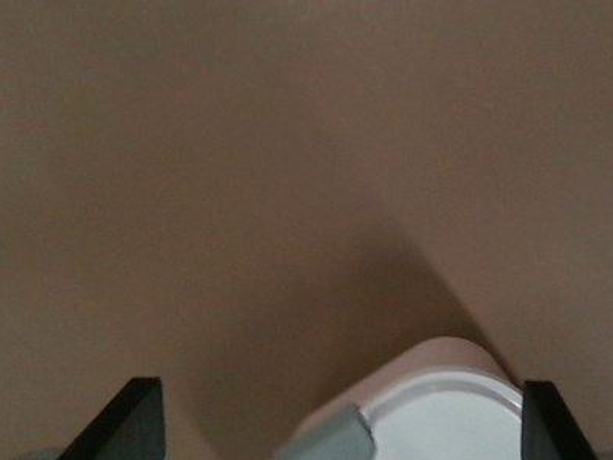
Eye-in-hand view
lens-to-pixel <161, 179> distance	537 millimeters
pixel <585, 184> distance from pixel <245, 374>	330 millimeters
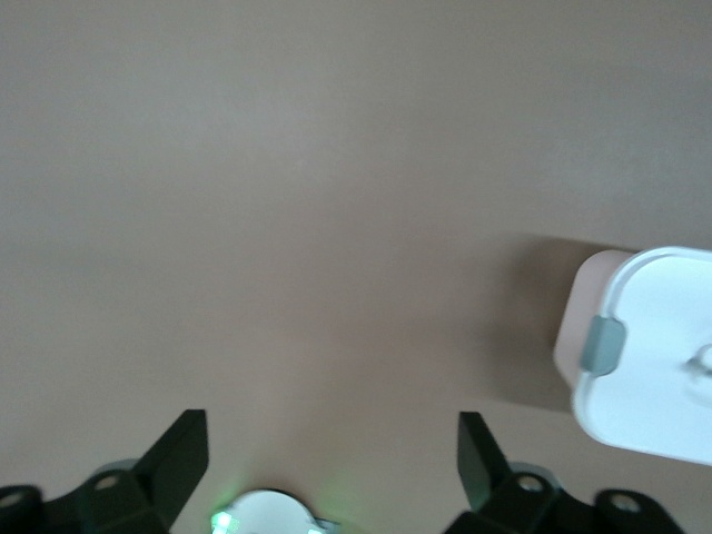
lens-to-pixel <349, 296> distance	636 millimeters
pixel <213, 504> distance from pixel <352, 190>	572 millimeters
